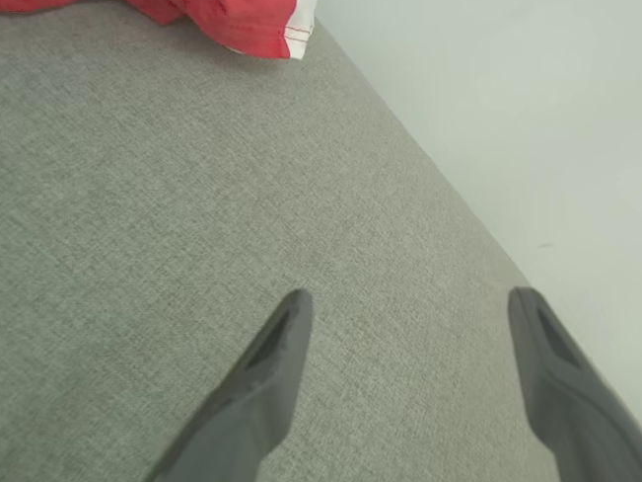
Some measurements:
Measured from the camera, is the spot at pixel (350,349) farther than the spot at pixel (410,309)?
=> Nope.
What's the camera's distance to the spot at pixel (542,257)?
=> Approx. 65.6 cm.
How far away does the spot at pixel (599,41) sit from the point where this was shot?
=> Approx. 52.6 cm.
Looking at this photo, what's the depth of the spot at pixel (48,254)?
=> Approx. 17.3 cm.
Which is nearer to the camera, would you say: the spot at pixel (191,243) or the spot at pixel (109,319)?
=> The spot at pixel (109,319).
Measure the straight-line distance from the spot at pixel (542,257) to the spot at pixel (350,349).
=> Approx. 52.5 cm.
